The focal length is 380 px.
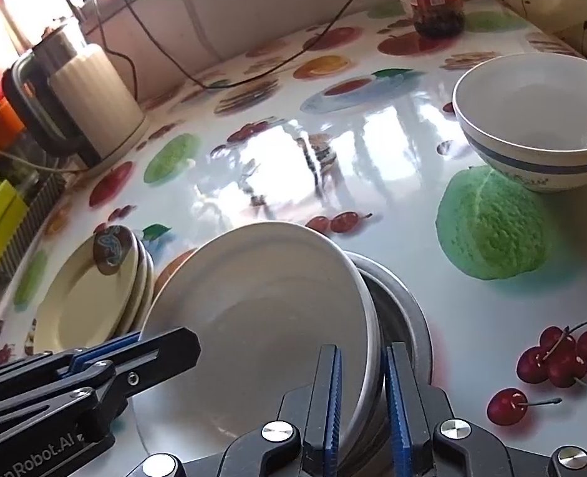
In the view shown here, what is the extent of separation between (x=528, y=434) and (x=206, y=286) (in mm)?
158

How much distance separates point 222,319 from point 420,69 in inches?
12.74

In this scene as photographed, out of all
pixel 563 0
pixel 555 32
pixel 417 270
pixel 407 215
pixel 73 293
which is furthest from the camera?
pixel 555 32

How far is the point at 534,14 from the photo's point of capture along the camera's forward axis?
40.8 centimetres

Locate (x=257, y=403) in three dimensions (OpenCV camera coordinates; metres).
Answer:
(-0.017, 0.071, 0.156)

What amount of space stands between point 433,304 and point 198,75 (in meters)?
0.643

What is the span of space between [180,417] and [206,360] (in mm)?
30

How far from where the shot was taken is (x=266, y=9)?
1.945 feet

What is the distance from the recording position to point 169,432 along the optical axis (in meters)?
0.142

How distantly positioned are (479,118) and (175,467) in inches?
8.92

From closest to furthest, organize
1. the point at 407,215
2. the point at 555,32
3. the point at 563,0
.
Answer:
1. the point at 407,215
2. the point at 563,0
3. the point at 555,32

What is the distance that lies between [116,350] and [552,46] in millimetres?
446

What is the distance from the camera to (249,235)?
161 mm

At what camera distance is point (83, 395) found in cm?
9.3

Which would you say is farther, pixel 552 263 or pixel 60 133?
pixel 60 133

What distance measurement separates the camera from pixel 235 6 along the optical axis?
590 millimetres

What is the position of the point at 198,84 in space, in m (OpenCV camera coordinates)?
(-0.173, -0.267, 0.622)

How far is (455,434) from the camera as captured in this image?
7.0cm

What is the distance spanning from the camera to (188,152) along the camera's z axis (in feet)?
1.440

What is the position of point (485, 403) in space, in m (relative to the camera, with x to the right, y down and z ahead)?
(0.084, 0.074, 0.144)

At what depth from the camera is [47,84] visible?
44.2cm

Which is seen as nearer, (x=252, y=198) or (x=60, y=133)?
(x=252, y=198)

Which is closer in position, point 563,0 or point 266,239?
point 266,239
